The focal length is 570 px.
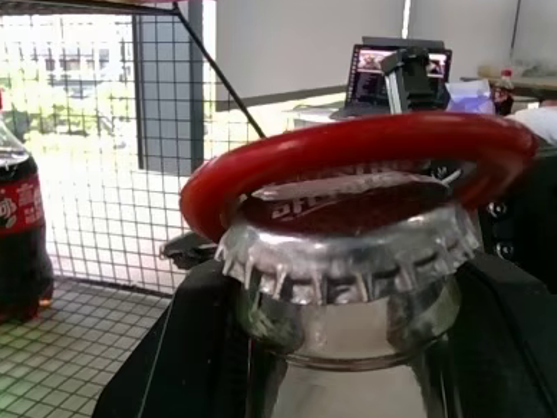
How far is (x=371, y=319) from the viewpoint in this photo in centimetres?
7.0

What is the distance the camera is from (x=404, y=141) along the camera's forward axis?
0.210 ft

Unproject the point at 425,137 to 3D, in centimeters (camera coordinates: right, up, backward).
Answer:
(1.7, 0.8, -6.4)

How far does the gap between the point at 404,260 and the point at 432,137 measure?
0.049 feet

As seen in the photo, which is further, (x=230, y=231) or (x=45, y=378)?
(x=45, y=378)

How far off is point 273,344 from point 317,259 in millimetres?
16

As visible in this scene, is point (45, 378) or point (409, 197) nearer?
point (409, 197)

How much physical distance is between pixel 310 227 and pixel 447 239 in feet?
0.06

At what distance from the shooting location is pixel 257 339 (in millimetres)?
77

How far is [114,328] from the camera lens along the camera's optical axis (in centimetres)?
38.8

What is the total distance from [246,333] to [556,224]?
0.09 meters

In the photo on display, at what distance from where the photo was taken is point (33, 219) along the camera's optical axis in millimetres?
379

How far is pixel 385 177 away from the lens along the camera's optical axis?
0.08 m

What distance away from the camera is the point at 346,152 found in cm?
6.5

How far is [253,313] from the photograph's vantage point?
0.248 feet

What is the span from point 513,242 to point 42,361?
30.3cm

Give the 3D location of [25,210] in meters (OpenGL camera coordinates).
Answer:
(-0.163, -0.001, -0.370)

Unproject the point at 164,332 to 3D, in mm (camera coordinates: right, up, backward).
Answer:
(-15, -16, -74)

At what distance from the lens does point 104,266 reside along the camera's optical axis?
18.16 inches

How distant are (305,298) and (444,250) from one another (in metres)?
0.02
